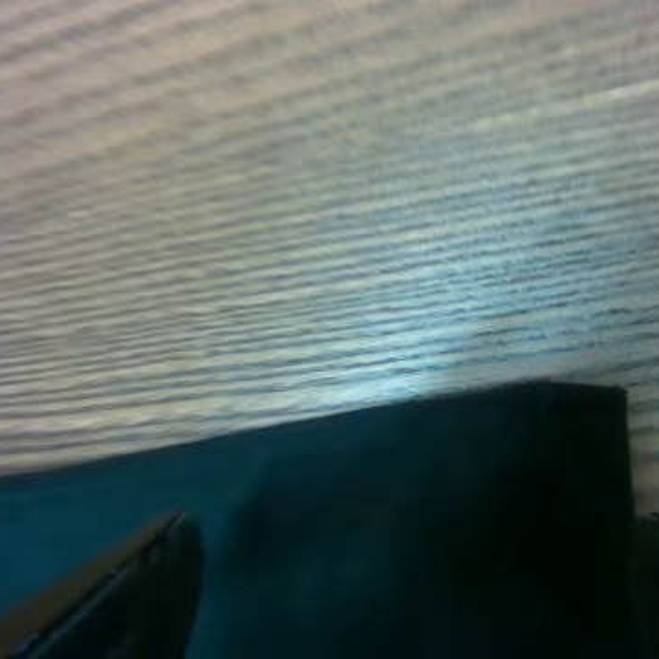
The black garment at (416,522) sits 121 mm from the camera.
